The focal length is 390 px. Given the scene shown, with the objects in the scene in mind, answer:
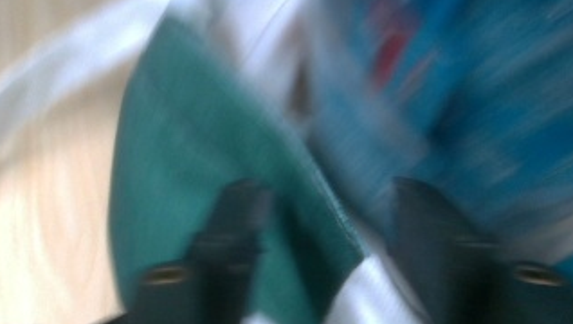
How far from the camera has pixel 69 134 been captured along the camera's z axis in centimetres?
22.6

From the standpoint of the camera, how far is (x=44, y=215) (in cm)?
19.9

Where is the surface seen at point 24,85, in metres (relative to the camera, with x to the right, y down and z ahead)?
(-0.159, -0.046, 0.239)

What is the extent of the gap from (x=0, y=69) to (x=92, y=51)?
6.0 cm

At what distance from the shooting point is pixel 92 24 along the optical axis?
0.263m

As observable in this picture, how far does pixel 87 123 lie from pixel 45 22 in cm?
10.2

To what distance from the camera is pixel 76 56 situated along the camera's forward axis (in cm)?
25.2

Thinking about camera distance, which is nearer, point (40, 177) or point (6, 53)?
point (40, 177)

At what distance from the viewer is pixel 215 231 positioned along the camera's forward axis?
7.8 cm

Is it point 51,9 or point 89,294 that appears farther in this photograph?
point 51,9

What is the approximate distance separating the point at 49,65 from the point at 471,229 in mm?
261

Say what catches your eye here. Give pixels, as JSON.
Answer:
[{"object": "tote", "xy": [199, 146]}, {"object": "blurred snack bag", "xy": [523, 101]}]

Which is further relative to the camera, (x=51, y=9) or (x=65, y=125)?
(x=51, y=9)

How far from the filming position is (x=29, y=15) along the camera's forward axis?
282 millimetres

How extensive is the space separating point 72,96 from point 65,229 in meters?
0.090

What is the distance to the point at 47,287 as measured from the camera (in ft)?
0.589

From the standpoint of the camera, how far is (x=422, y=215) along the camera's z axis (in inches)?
3.25

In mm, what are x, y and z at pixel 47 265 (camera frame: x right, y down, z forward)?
(-115, 50, 185)
